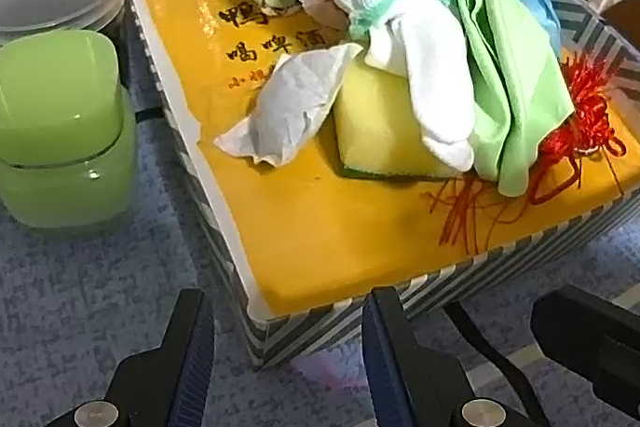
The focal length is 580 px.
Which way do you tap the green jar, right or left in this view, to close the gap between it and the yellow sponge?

right

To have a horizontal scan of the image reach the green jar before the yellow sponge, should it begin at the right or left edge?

left

